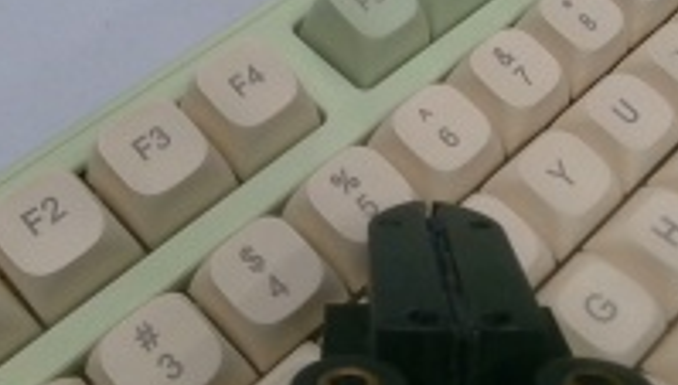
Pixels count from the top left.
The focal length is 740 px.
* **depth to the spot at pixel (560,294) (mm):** 110
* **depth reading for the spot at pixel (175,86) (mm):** 125
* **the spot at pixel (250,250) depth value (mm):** 108
